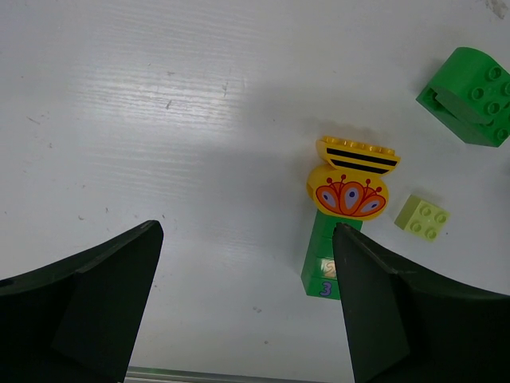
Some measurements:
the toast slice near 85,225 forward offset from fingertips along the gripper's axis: Not in view
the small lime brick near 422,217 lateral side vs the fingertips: Right
